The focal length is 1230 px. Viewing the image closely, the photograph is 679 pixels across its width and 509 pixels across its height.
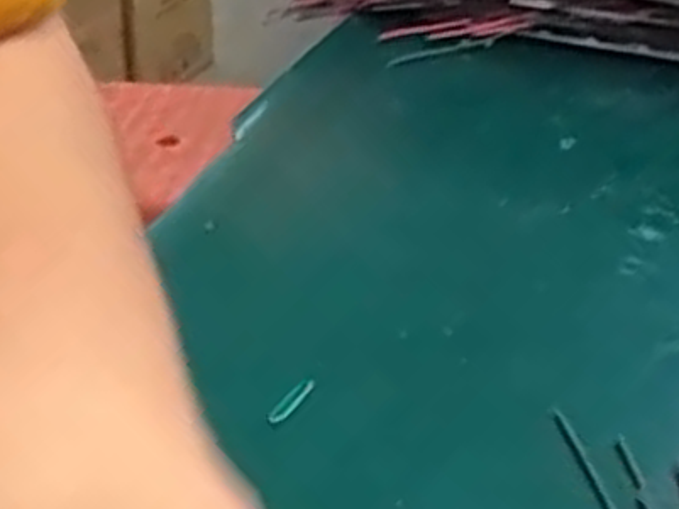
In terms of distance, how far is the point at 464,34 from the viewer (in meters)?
0.596

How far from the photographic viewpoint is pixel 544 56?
1.936ft

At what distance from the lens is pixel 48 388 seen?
18.7cm

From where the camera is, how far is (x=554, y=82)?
0.561 m

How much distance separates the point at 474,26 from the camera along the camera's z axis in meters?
0.606

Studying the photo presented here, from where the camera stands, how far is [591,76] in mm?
572

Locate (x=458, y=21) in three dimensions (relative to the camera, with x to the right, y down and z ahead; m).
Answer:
(0.058, -0.115, 0.601)

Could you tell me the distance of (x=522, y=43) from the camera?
60.0 cm

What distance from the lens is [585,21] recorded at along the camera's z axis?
58.6 cm

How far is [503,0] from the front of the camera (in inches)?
23.68

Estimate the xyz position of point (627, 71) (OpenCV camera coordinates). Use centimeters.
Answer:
(13.7, -8.7, 57.8)

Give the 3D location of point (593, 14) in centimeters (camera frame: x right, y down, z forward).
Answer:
(12.2, -11.5, 58.3)
